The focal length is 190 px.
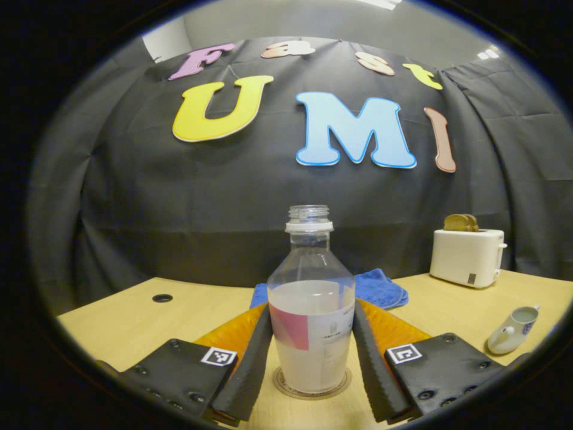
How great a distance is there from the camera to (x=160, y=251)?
49.2 centimetres

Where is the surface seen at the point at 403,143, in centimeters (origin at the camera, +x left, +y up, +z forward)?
(-37.2, 27.2, 49.6)

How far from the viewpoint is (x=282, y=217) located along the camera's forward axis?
49.1cm

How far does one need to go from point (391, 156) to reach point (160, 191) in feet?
2.343

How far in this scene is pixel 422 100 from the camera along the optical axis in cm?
50.4

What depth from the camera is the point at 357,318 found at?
0.342 ft

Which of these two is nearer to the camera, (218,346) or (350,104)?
(218,346)

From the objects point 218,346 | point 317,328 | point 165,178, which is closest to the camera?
point 218,346

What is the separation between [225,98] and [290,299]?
0.676 meters

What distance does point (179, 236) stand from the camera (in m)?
0.490

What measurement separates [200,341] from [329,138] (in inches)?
21.78

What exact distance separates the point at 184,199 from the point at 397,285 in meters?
0.616

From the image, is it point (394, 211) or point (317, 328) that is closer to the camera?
point (317, 328)

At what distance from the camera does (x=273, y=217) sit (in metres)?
0.491

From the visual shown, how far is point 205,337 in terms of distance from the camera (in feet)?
0.269

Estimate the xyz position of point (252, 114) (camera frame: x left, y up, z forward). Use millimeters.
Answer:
(109, 338, 494)

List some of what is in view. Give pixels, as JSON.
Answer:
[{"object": "water bottle", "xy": [311, 316]}]

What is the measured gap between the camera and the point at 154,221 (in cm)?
48.8
